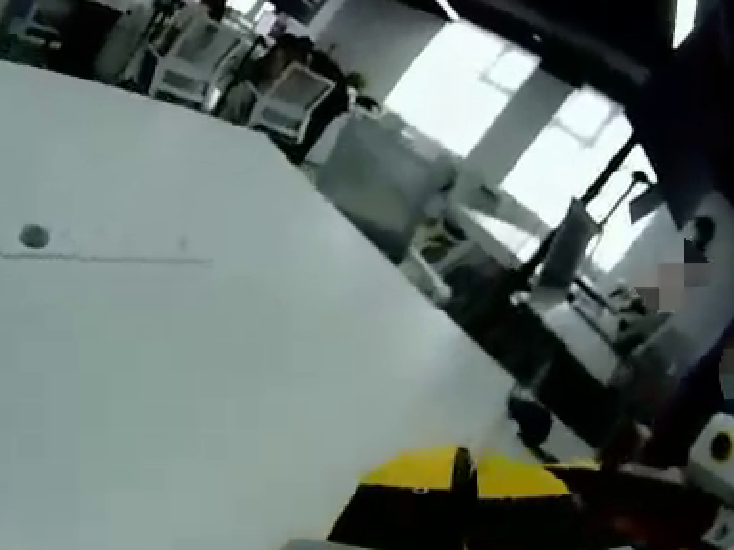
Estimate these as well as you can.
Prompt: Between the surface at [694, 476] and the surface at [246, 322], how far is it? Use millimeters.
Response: 467mm

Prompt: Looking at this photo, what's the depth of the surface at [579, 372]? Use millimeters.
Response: 693mm, roughly.

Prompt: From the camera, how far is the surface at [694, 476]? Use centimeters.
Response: 21.1cm from the camera.

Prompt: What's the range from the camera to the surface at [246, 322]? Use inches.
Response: Looks like 17.9in.

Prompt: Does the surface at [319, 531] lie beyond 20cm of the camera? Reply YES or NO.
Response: YES

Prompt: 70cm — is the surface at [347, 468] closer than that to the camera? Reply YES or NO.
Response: YES

